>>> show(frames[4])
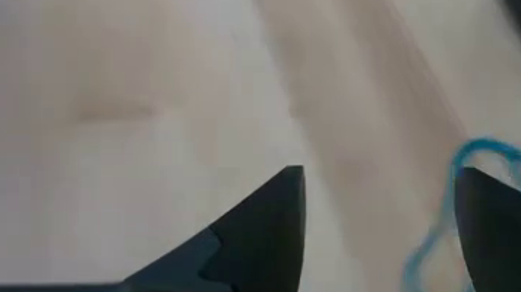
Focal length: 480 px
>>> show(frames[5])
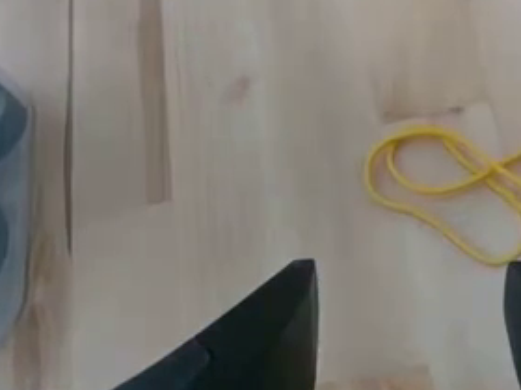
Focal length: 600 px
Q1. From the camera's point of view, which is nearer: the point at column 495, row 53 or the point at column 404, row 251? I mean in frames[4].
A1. point at column 404, row 251

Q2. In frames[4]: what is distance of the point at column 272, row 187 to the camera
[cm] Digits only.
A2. 9.5

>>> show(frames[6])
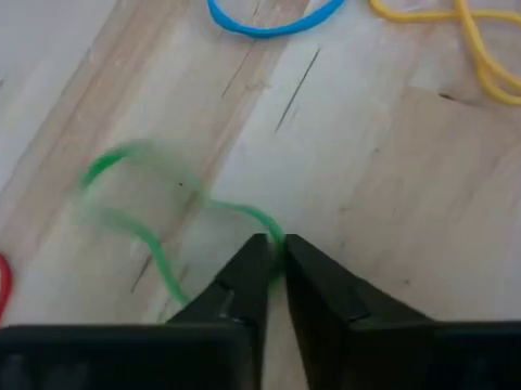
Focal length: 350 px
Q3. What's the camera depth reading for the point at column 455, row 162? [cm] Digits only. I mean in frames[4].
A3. 21.2

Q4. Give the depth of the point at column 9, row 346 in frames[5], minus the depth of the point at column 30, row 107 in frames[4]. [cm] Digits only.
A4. 3.9

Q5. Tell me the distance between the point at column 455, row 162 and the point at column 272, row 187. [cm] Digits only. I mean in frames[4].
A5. 14.6

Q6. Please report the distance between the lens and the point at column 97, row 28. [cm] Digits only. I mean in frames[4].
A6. 22.7

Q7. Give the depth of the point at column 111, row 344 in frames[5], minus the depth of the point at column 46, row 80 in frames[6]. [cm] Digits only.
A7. 10.2

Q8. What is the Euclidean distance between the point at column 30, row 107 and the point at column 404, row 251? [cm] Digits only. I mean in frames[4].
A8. 16.6

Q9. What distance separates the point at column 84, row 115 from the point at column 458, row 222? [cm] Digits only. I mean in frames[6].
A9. 13.4

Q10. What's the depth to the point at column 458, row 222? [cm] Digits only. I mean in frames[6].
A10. 11.0

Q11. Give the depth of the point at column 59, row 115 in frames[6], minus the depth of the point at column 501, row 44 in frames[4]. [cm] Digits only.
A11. -10.6

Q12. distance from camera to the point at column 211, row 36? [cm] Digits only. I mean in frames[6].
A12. 13.5

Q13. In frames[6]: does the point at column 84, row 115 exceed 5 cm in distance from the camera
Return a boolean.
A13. true

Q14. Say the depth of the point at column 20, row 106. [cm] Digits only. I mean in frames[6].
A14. 13.4

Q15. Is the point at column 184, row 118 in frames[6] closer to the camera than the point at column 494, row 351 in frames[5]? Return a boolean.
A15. true

